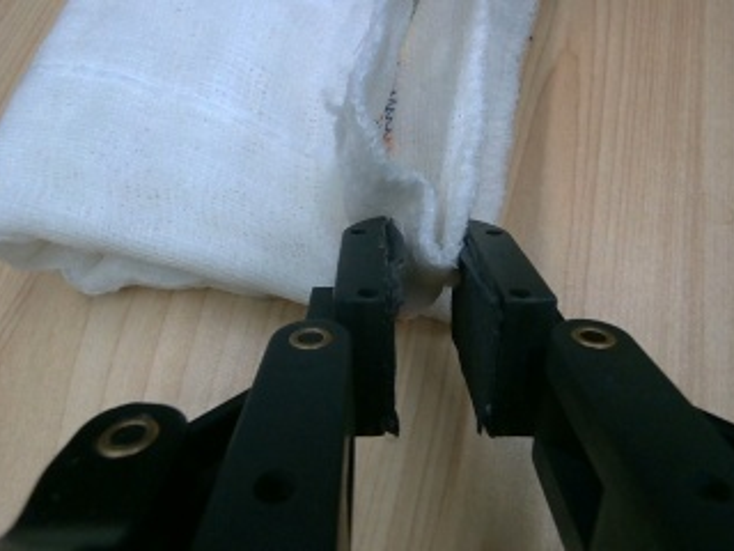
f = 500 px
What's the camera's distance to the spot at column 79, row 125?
About 12.3 cm.
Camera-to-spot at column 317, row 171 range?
Its depth is about 11.3 cm.
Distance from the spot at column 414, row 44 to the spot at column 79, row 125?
Roughly 8.8 cm.
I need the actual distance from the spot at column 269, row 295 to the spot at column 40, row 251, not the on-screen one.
Best guess: 6.0 cm.
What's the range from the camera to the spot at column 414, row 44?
Roughly 13.5 cm from the viewpoint.
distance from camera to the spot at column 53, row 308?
14.4 cm or so.
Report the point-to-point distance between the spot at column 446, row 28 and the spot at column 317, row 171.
My estimate is 5.6 cm.
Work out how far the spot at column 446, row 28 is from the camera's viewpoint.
It's 13.1 cm away.
